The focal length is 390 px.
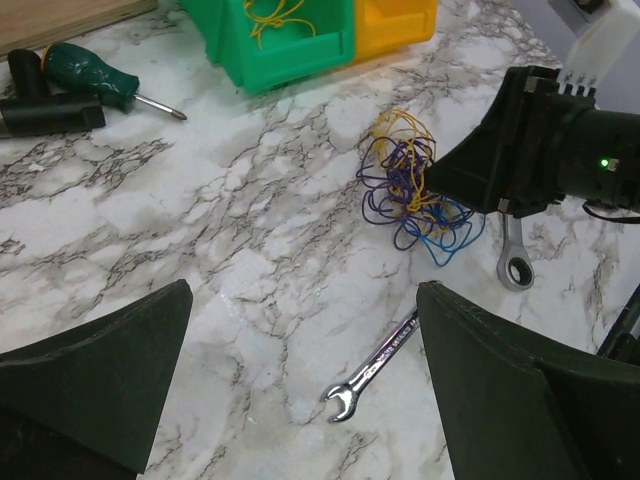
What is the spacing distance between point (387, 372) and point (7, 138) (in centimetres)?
31.7

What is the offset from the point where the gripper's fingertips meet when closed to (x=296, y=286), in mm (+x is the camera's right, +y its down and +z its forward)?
(-14, 13, 151)

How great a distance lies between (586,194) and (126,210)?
305 mm

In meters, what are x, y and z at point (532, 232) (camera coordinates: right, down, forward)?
(0.223, -0.013, 0.414)

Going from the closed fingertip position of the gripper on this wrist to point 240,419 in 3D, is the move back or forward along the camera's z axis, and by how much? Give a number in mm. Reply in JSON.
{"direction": "forward", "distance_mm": 105}

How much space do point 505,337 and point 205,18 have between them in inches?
13.63

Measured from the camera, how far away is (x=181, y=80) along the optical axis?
0.329 meters

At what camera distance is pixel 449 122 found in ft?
1.409

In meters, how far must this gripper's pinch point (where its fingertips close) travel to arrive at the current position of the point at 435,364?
0.052

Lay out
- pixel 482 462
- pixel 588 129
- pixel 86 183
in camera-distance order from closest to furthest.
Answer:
pixel 482 462 < pixel 588 129 < pixel 86 183

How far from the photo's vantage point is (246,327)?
10.87 inches

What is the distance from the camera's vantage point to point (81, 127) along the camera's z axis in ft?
0.908

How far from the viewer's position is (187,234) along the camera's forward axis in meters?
0.285

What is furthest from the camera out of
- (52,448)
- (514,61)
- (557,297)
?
(514,61)

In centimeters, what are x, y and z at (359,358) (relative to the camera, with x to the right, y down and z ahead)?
(2.8, 8.6, 29.7)

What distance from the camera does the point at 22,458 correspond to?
2.61 inches

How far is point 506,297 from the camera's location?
369mm

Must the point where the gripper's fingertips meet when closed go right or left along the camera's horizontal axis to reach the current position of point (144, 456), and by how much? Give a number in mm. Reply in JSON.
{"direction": "left", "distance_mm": 44}

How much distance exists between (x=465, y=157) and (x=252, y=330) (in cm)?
20.6

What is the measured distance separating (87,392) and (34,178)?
0.798 ft

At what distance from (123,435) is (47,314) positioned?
0.602ft

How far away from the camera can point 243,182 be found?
1.036ft

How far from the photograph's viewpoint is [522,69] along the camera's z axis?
246mm

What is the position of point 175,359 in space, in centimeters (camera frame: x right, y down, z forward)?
(-5.0, 3.9, 13.1)

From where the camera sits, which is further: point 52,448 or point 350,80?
point 350,80

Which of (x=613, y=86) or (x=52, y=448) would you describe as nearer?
(x=52, y=448)

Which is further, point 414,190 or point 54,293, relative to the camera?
point 414,190
